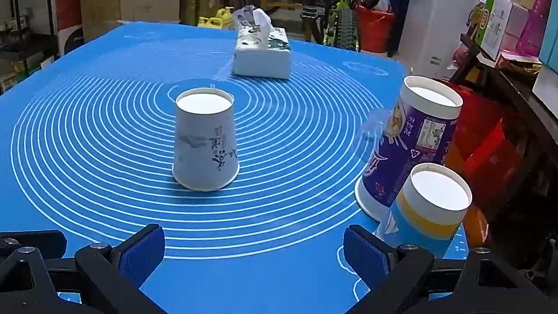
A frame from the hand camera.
Is the tissue box @ (x=256, y=58) sitting left or right of the tall purple canister in the photo?
Answer: left
Direction check: does moving the tall purple canister to the white-lidded container @ (x=206, y=164) mean going left or right in the image?
Answer: left
Toward the white-lidded container @ (x=206, y=164): does the tissue box @ (x=256, y=58) go closer to the camera or farther from the camera?
Answer: closer
Camera-relative depth: does the tall purple canister move closer or farther to get to the tissue box @ (x=256, y=58)?
Answer: farther
In this photo, would you say the tissue box @ (x=256, y=58) is down or up from the white-lidded container @ (x=206, y=164)?
Answer: up
